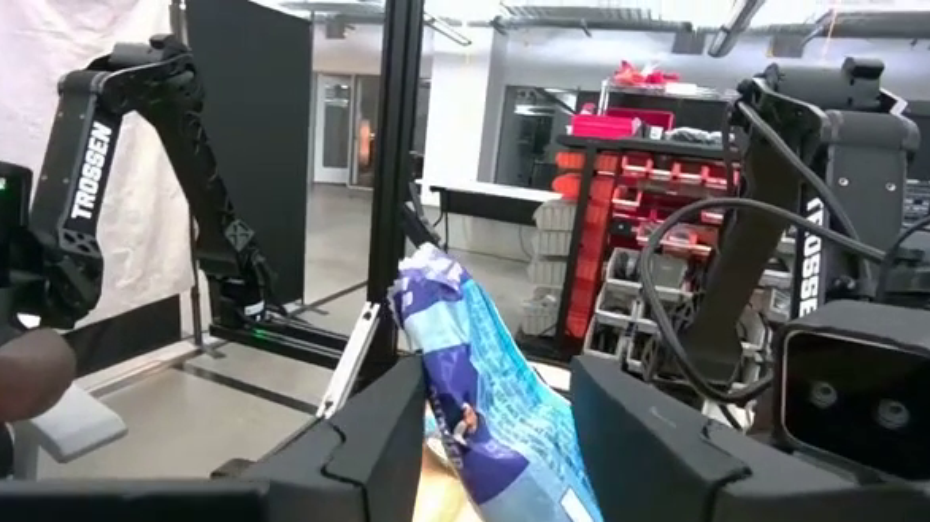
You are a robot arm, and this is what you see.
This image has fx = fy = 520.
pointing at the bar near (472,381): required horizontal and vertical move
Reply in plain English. The planar move that aligns the end effector with the bar near (472,381) is 6 mm to the left and 0 mm down.
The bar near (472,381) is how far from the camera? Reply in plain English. From the viewpoint of this photo, the bar near (472,381) is 107 mm away.
